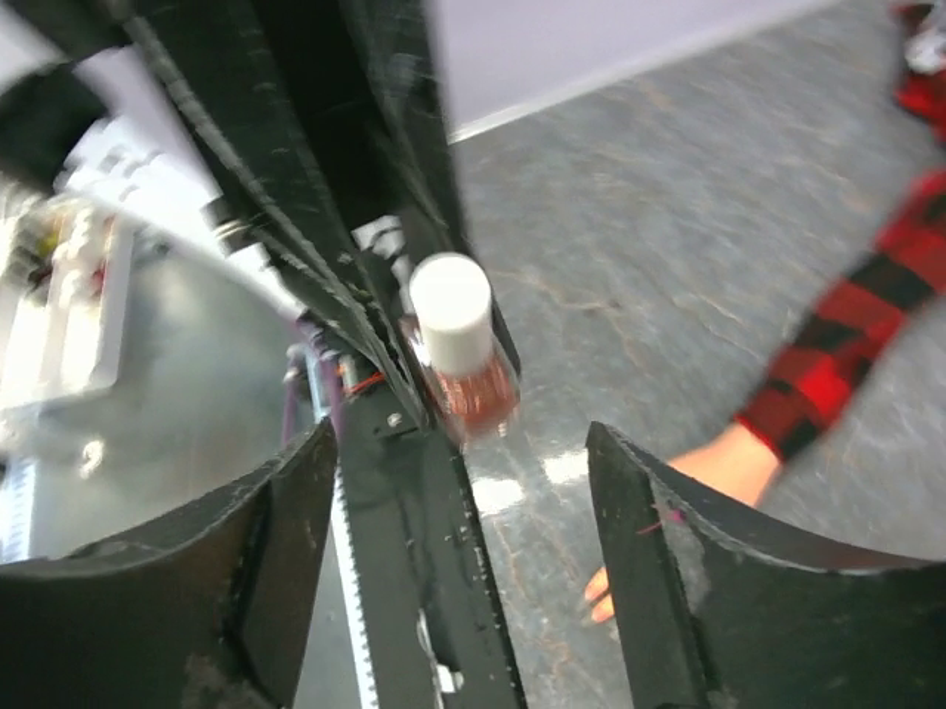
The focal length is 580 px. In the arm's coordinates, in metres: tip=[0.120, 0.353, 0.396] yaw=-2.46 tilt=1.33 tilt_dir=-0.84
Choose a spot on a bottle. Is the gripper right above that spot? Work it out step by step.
Bottle: at (466, 370)
Where the gripper would land: (466, 441)
Offset right in the image ≈ 0.005 m
Offset up in the image ≈ 0.011 m
Image right, in the arm's axes = (cos(yaw), sin(yaw)) = (cos(-2.46), sin(-2.46)) = (-0.777, -0.630)
Image up, in the arm's axes = (-sin(yaw), cos(yaw)) = (0.630, -0.777)
Move = offset right · image right + offset up · image up = 0.005 · (-0.777, -0.630) + 0.011 · (0.630, -0.777) = (0.003, -0.012) m
Target = tip + move = (0.120, 0.353) + (0.003, -0.012) = (0.123, 0.341) m
Length of the move = √(0.003² + (-0.012)²) = 0.012 m
Lined up (within 0.02 m)? 0.012 < 0.02, so yes
